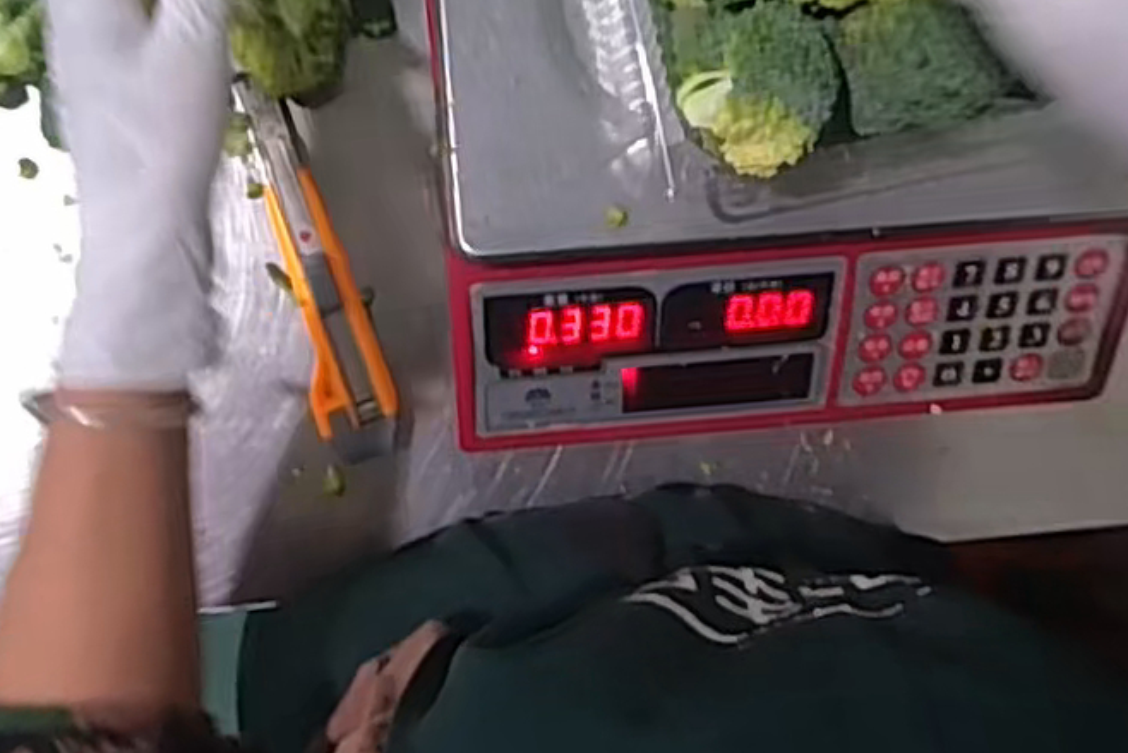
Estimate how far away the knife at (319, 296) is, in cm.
52.1
